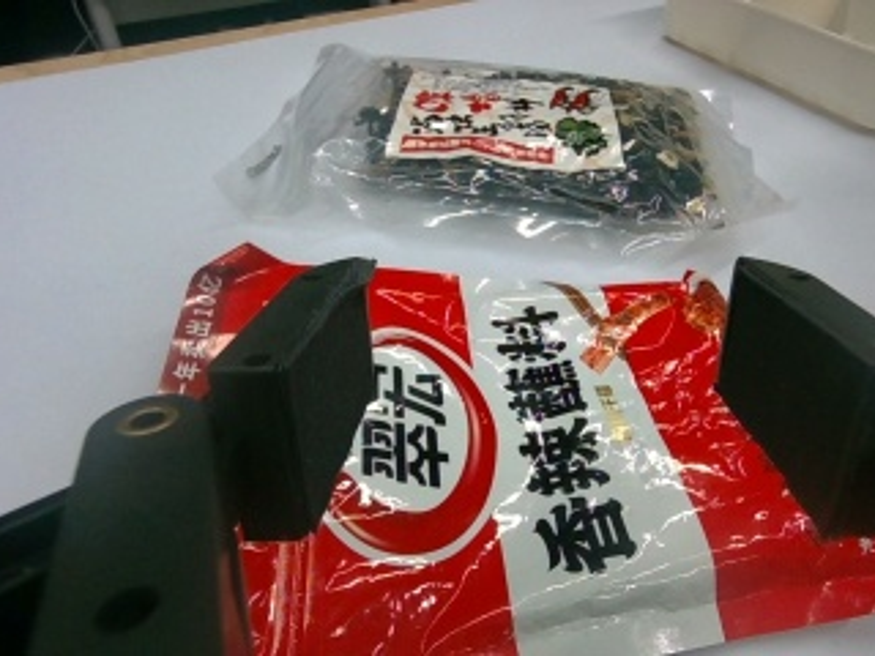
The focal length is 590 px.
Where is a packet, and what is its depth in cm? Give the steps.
Location: (512, 151)
Opposite edges: (271, 128), (755, 178)
Apparent size = √((755 - 271)² + (178 - 128)²) = 487 px
True size ≈ 27.2 cm
Depth = focal length · true size / apparent size = 590 · 27.2 / 487 = 33.0 cm
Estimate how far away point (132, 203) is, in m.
0.279
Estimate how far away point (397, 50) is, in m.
0.436
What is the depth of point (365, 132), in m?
0.308
